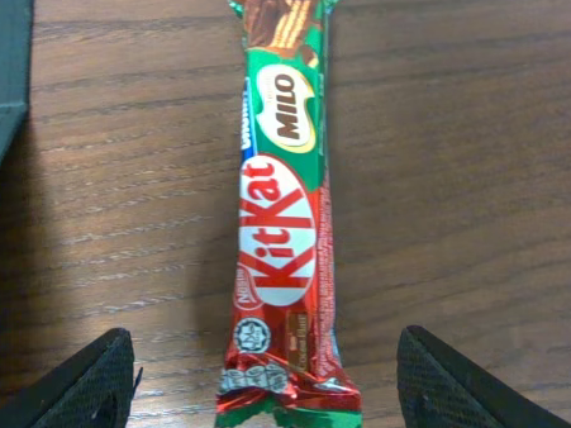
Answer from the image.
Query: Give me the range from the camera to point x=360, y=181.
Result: 134 millimeters
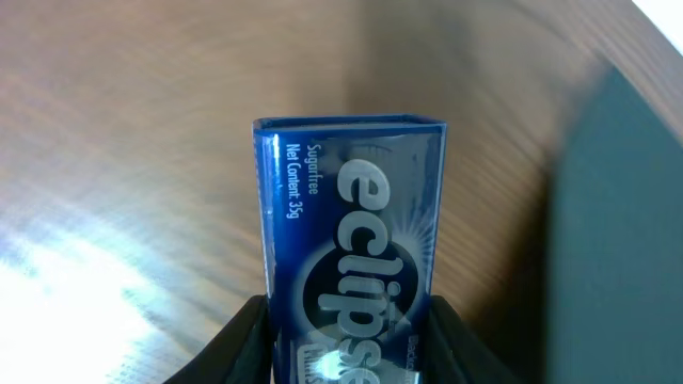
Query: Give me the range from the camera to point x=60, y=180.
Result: 157 millimeters
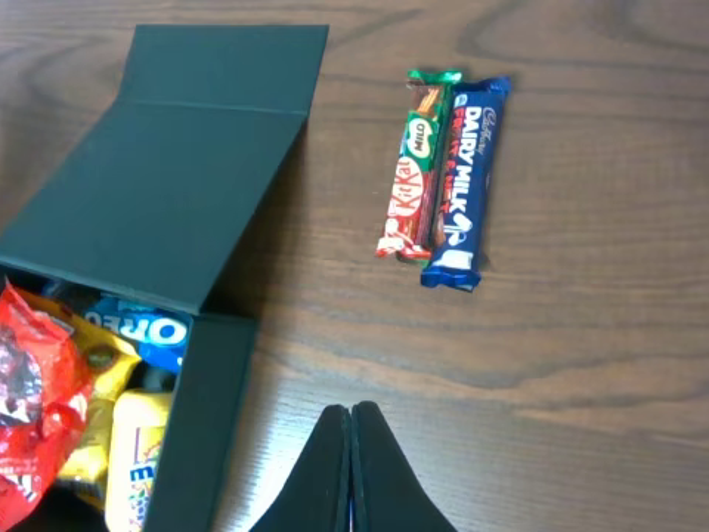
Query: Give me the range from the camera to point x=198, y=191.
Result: 348 millimeters
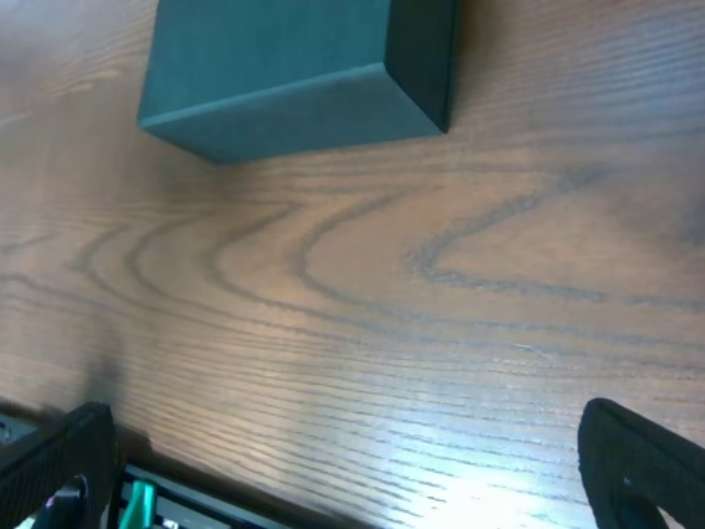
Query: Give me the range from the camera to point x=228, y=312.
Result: 367 millimeters
